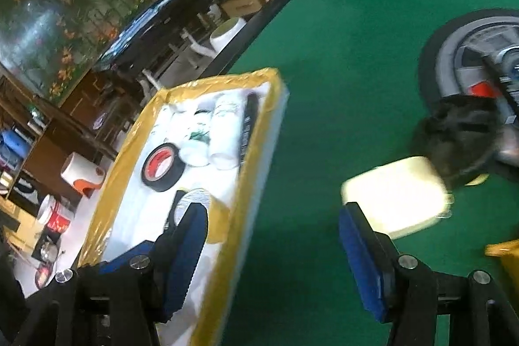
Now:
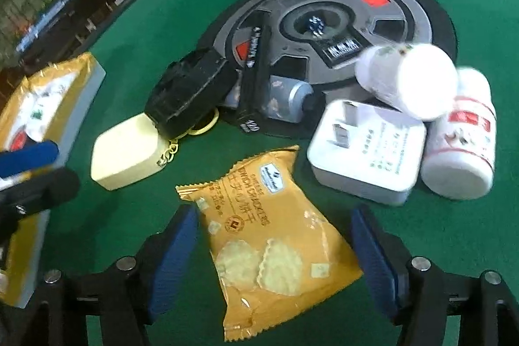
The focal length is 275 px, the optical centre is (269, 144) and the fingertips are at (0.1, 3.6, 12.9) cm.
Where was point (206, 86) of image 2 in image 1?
[495, 139]
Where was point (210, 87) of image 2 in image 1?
[496, 141]
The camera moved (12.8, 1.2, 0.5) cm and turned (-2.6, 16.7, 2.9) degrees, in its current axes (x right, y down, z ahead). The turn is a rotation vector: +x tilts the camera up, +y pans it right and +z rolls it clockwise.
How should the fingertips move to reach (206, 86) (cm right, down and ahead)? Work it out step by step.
Match in image 1: (495, 139)
Lens distortion: too large to triangulate
Depth ≈ 15.5 cm
Right of the camera ≈ -3.7 cm
Down from the camera ≈ -3.4 cm
From the fingertips = (right, down, depth) − fingertips = (-3.7, -3.4, 15.5) − (0.1, 3.6, 12.9) = (-3.8, -7.0, 2.6) cm
Between the fingers? no
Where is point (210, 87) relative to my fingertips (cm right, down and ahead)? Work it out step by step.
Match in image 1: (496, 141)
Lens distortion: too large to triangulate
Depth ≈ 15.7 cm
Right of the camera ≈ -3.5 cm
Down from the camera ≈ -3.4 cm
From the fingertips = (right, down, depth) − fingertips = (-3.5, -3.4, 15.7) − (0.1, 3.6, 12.9) = (-3.6, -7.0, 2.8) cm
Between the fingers? no
